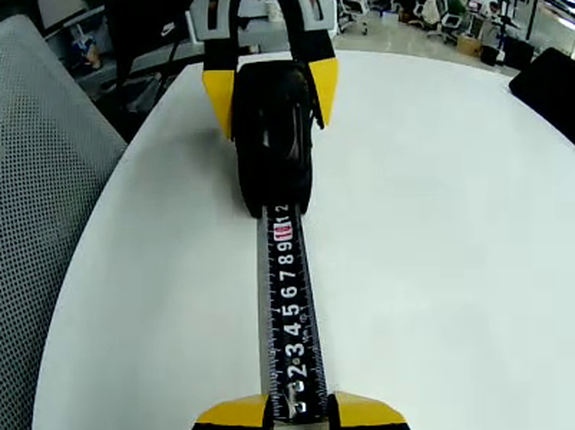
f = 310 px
**Question:** Where along the depth axis is the tape measure at pixel 290,334, counting from the camera? Answer in a sentence.
**Answer:** The tape measure at pixel 290,334 sits about 13.6 cm away.

**Question:** Give me the width of the tape measure at pixel 290,334, please. Tell me briefly.
**Answer:** About 2.5 cm, judging by the image.

